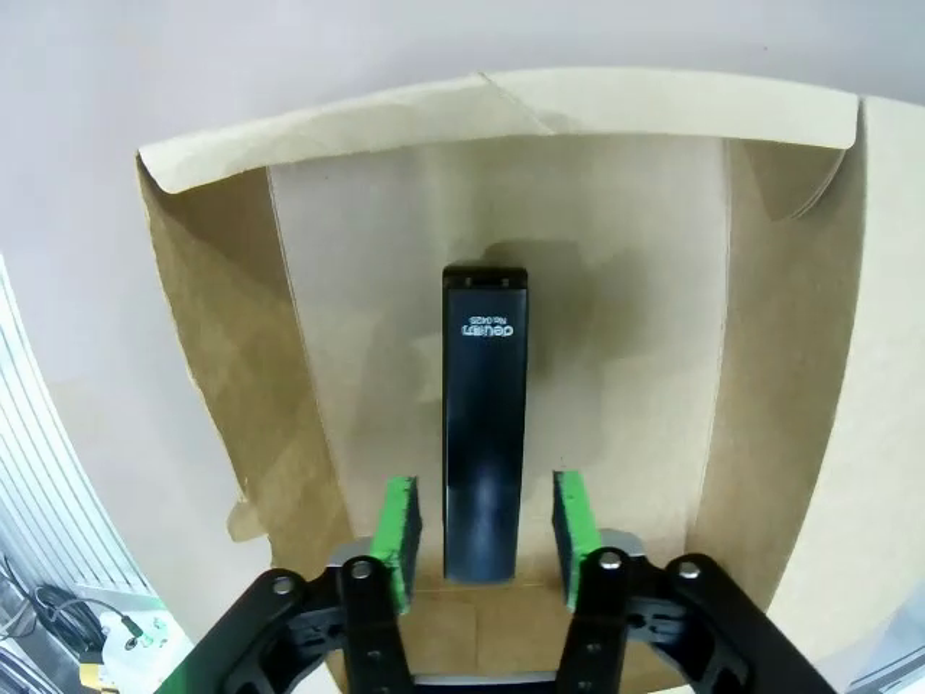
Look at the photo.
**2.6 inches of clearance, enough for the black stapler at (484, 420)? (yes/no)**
Yes.

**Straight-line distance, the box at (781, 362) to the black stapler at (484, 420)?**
I'd say 4.3 inches.

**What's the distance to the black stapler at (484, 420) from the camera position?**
It's roughly 7.0 inches from the lens.

